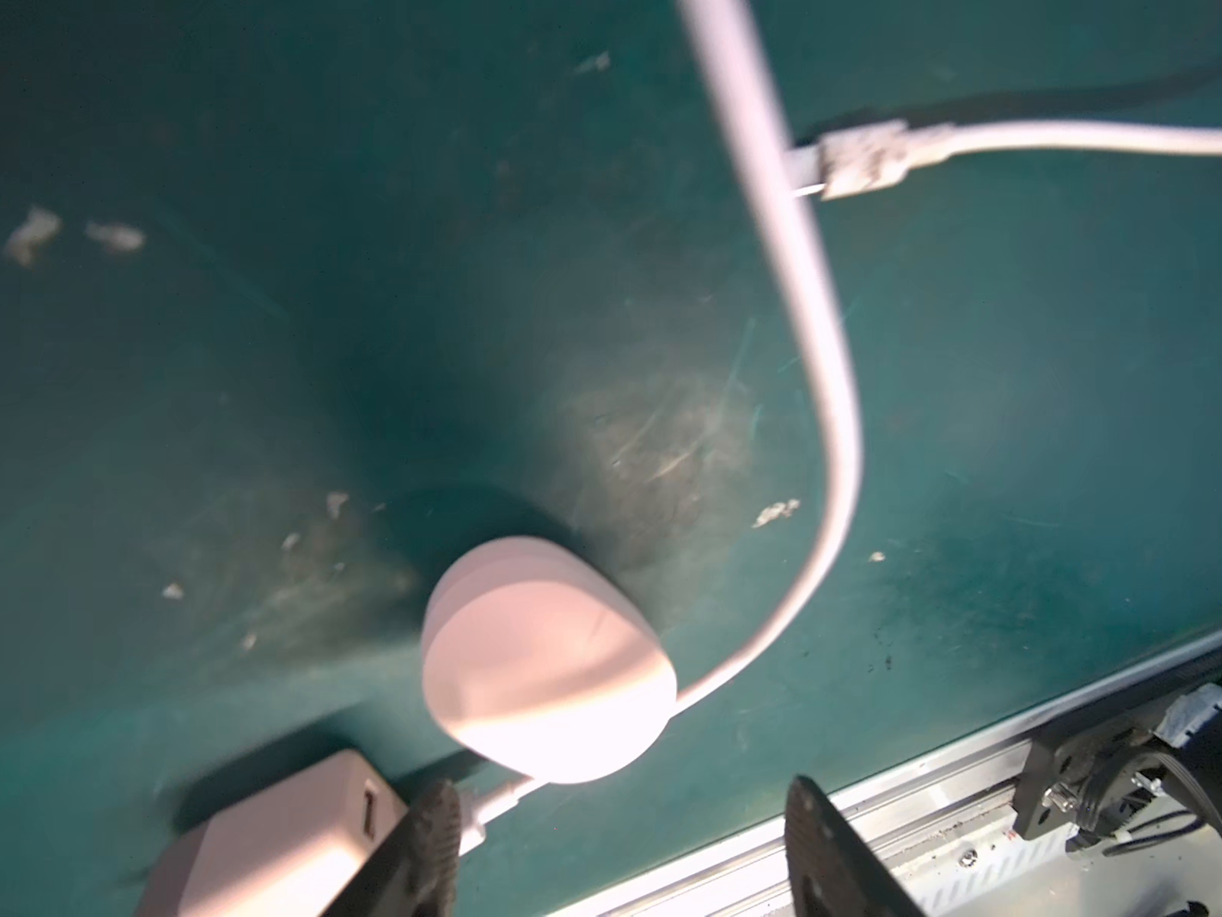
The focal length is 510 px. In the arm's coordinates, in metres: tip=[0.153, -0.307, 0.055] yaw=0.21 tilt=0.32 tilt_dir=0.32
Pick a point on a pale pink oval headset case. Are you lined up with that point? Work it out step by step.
Pale pink oval headset case: at (544, 659)
Going straight down, the gripper lands at: (601, 734)
Error right in the image ≈ -0.010 m
Error up in the image ≈ 0.016 m
Image right, in the arm's axes = (cos(yaw), sin(yaw)) = (cos(0.21), sin(0.21)) = (0.978, 0.208)
Image up, in the arm's axes = (-sin(yaw), cos(yaw)) = (-0.208, 0.978)
Move = error right × image right + error up × image up = -0.010 × (0.978, 0.208) + 0.016 × (-0.208, 0.978) = (-0.013, 0.014) m
Target = tip + move = (0.153, -0.307) + (-0.013, 0.014) = (0.140, -0.293) m
Distance to move = √((-0.013)² + 0.014²) = 0.019 m
Lined up (within 0.02 m)? 0.019 < 0.02, so yes
